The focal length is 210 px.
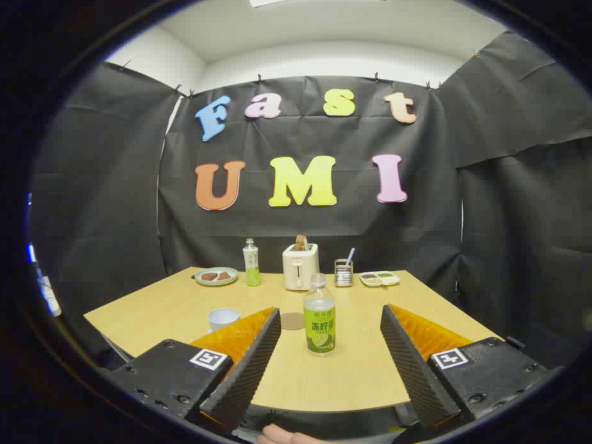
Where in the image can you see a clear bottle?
(320, 316)

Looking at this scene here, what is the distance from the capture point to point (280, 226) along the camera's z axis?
103.1cm

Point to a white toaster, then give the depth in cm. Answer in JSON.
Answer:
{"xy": [301, 266], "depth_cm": 70.5}

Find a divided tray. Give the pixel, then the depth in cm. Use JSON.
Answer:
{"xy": [379, 278], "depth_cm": 72.8}

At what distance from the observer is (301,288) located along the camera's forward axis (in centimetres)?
70.6

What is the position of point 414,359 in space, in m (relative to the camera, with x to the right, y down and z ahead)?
(0.052, 0.076, 0.063)

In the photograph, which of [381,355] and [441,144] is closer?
[381,355]

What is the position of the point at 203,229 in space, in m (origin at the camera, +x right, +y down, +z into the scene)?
(-0.528, 0.048, 1.070)

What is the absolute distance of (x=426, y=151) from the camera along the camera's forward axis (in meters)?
0.91

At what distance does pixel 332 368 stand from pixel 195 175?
1.22m

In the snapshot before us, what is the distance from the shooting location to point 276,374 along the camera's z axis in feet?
0.88

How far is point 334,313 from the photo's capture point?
337mm

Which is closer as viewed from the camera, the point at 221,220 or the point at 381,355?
the point at 381,355

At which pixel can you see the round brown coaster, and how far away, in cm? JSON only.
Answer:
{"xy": [292, 320], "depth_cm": 49.4}

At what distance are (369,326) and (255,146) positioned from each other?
1.09 metres

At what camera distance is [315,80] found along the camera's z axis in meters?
1.02

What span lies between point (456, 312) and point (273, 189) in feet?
3.23

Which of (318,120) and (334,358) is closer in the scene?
(334,358)

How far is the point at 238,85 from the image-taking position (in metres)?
1.09

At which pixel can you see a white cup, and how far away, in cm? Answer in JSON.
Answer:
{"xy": [222, 319], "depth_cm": 37.5}

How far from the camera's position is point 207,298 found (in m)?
0.62

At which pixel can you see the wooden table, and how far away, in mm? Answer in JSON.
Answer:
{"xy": [359, 374], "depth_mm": 249}

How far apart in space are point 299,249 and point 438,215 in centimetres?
75.9
